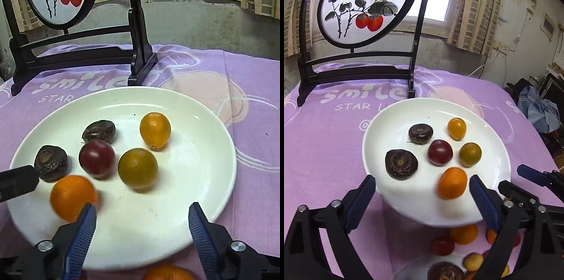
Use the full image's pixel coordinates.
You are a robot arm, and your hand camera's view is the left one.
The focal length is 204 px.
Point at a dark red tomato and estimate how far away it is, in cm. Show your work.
Position in the image: (97, 159)
Opposite edges: (97, 139), (97, 179)
Size in pixels = 179 - 139 = 40 px
Actual size: about 4.1 cm
Distance from the camera = focal length * actual size / size in pixels = 204 * 4.1 / 40 = 20.9 cm
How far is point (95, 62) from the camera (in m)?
0.40
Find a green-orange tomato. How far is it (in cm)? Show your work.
Position in the image: (138, 168)
Opposite edges: (136, 190), (139, 148)
Size in pixels = sqrt((139 - 136)^2 + (190 - 148)^2) = 42 px
Actual size: about 3.9 cm
Distance from the camera = focal length * actual size / size in pixels = 204 * 3.9 / 42 = 18.9 cm
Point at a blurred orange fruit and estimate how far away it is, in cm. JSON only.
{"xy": [73, 197], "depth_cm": 15.9}
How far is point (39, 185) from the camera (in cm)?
21.8
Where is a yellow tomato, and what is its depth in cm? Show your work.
Position in the image: (155, 130)
Opposite edges: (146, 114), (165, 146)
Size in pixels = sqrt((165 - 146)^2 + (146 - 114)^2) = 37 px
Actual size: about 4.2 cm
Distance from the camera = focal length * actual size / size in pixels = 204 * 4.2 / 37 = 23.2 cm
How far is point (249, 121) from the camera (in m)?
0.25
